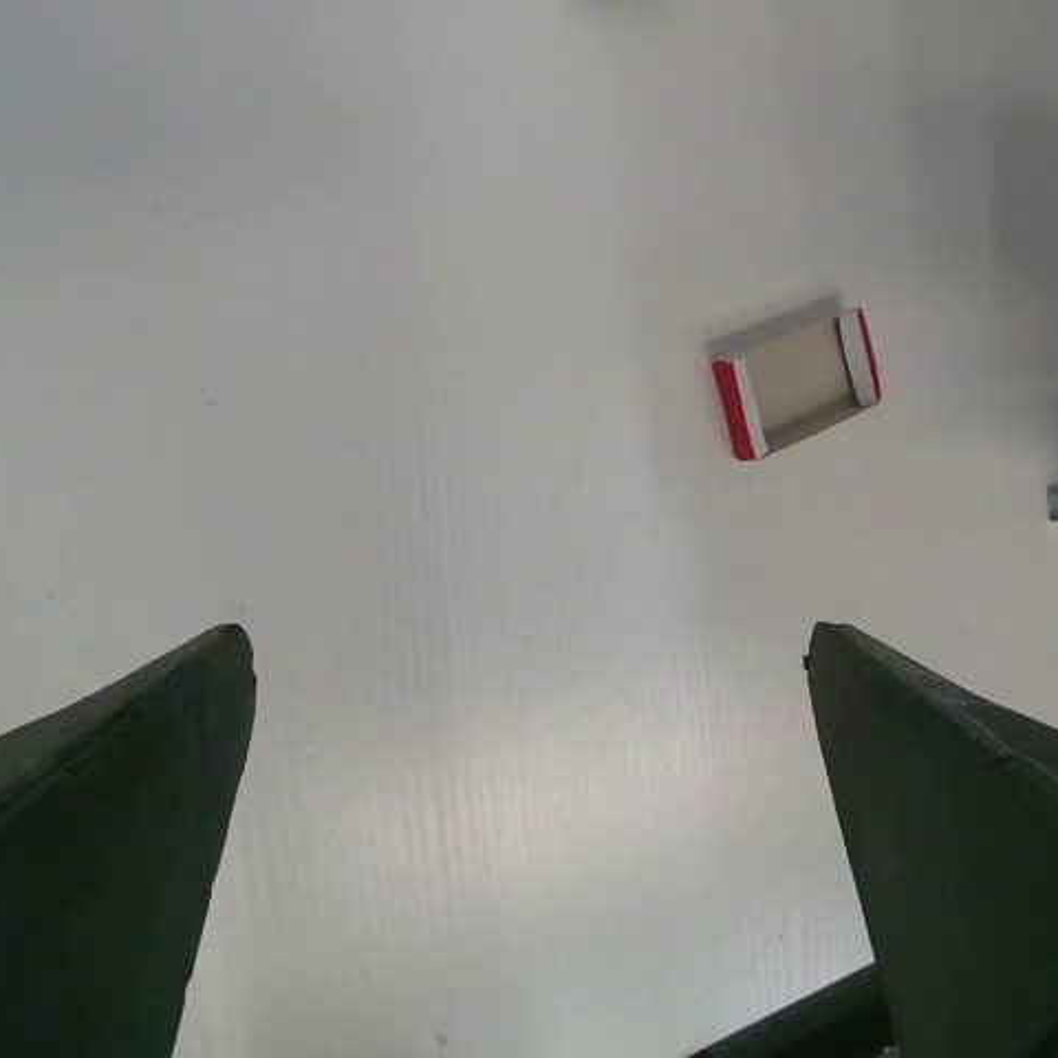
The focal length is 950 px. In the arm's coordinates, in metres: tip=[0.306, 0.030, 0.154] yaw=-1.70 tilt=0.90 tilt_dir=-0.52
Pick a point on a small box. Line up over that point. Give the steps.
Small box: at (799, 369)
Going straight down, the gripper lands at: (318, 565)
Error right in the picture ≈ 0.183 m
Error up in the picture ≈ 0.065 m
Picture right, in the arm's axes = (cos(yaw), sin(yaw)) = (cos(-1.70), sin(-1.70)) = (-0.129, -0.992)
Picture up, in the arm's axes = (-sin(yaw), cos(yaw)) = (0.992, -0.129)
Move = error right * picture right + error up * picture up = 0.183 * (-0.129, -0.992) + 0.065 * (0.992, -0.129) = (0.041, -0.190) m
Goal = tip + move = (0.306, 0.030) + (0.041, -0.190) = (0.347, -0.160) m
Length of the move = sqrt(0.041^2 + (-0.190)^2) = 0.194 m
Lined up already (within 0.02 m)? 0.194 >= 0.02, so no
